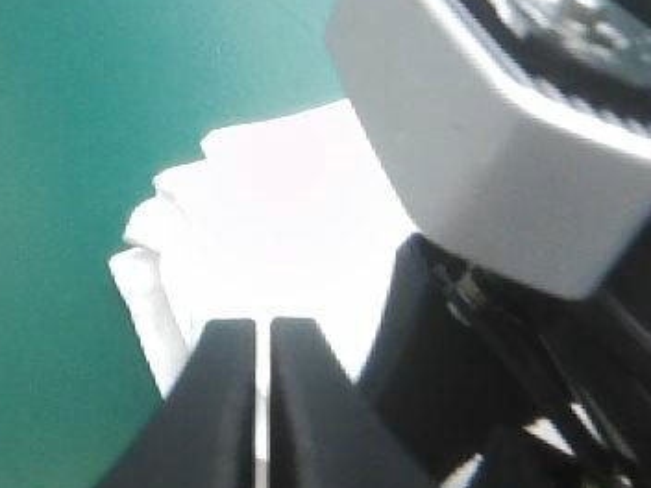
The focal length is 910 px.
At what distance from the camera does the point at <65, 472> appear? In cm, please. Tell me briefly.
The point at <65, 472> has a depth from the camera of 39.8 cm.
Say the depth of the point at <165, 381>. In cm, please. Tell me briefly.
The range from the camera to the point at <165, 381> is 40.0 cm.
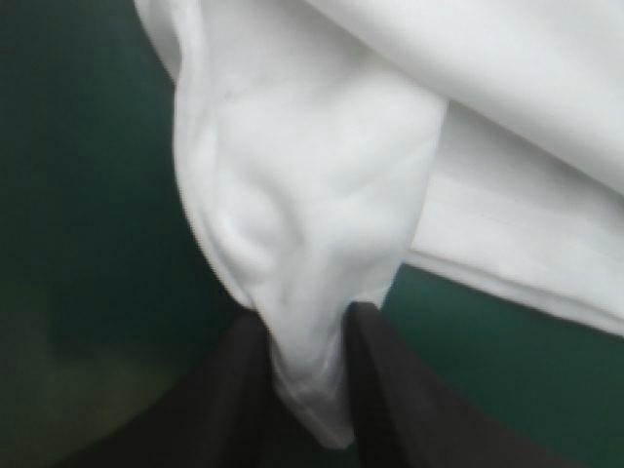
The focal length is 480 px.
At what distance from the camera does the point at <513, 201> appear? In cm, please. Tell me briefly.
The point at <513, 201> has a depth from the camera of 11.9 cm.
Say the depth of the point at <271, 74>. In cm, please. Tell me briefly.
The range from the camera to the point at <271, 74> is 10.5 cm.
